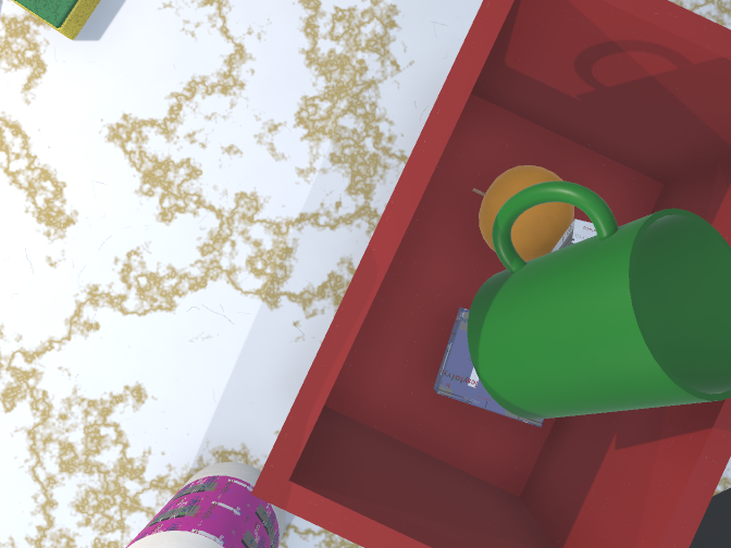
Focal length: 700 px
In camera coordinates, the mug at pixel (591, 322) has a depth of 30.3 centimeters.
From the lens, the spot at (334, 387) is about 55.0 centimeters away.
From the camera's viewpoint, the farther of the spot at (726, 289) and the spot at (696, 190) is the spot at (696, 190).
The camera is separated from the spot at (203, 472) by 53.2 centimeters.
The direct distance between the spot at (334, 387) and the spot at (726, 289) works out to 30.3 centimeters.
